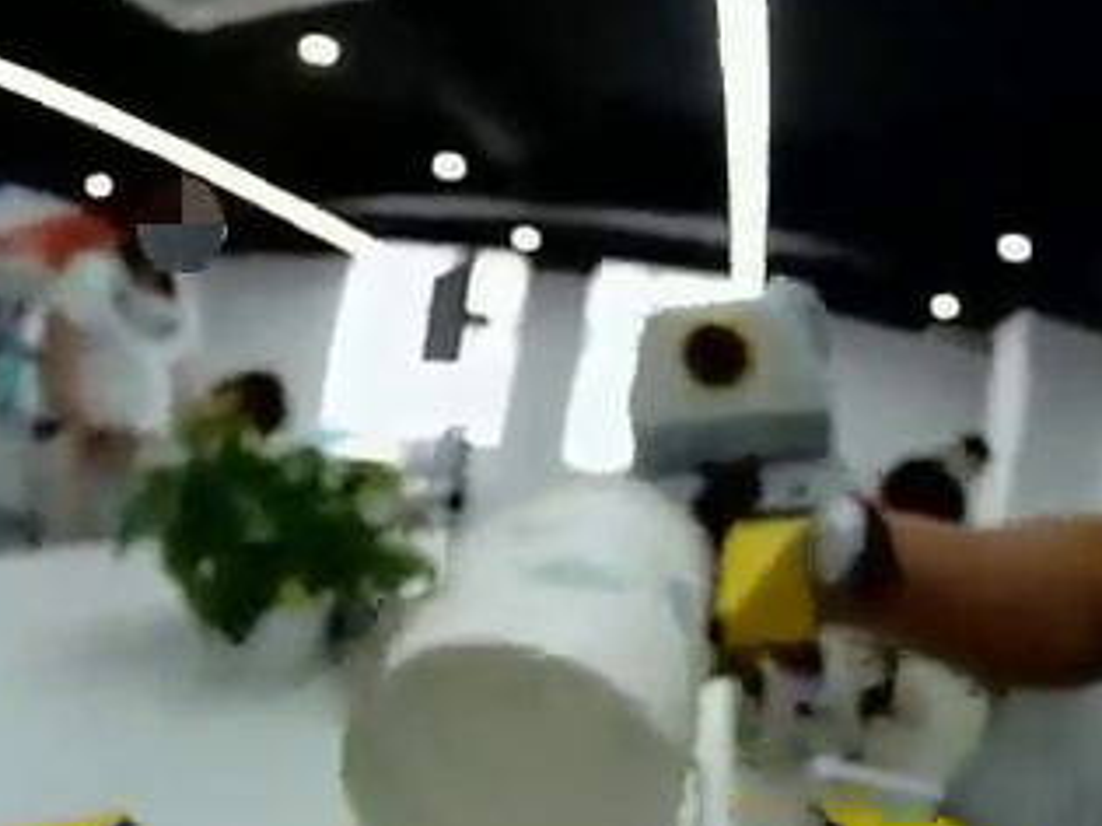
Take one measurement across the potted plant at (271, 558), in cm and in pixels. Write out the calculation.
Real size ≈ 25.4 cm
Opposite edges: (238, 642), (316, 447)
Apparent size = √((316 − 238)² + (642 − 447)²) = 210 px
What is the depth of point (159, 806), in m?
0.553
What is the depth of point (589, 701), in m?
0.103
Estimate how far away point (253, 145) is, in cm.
465.5
